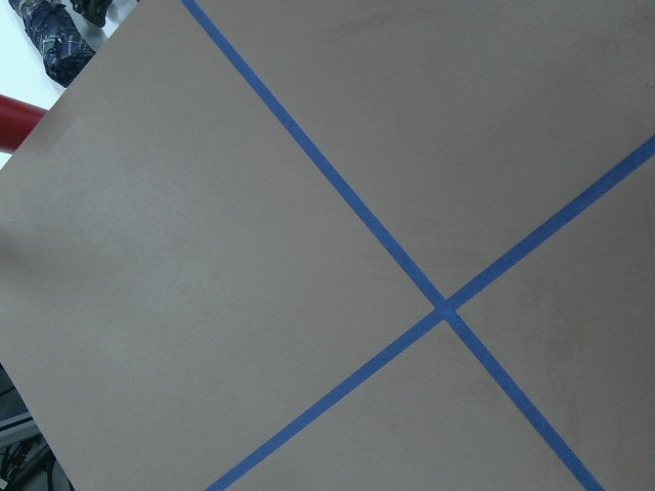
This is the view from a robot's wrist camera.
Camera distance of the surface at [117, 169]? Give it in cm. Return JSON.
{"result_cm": 46}
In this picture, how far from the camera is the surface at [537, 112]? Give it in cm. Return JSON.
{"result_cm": 35}
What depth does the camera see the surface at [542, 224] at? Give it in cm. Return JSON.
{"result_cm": 34}
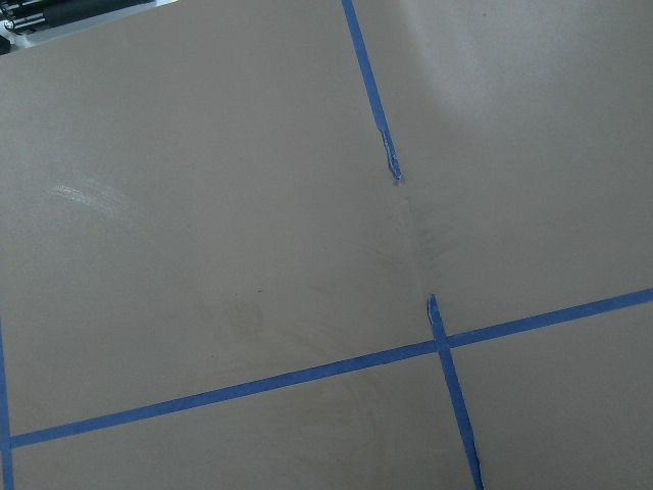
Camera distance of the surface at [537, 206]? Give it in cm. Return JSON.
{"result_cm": 41}
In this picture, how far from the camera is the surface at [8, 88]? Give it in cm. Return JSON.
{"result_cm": 51}
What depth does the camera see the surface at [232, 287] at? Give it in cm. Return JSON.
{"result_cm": 43}
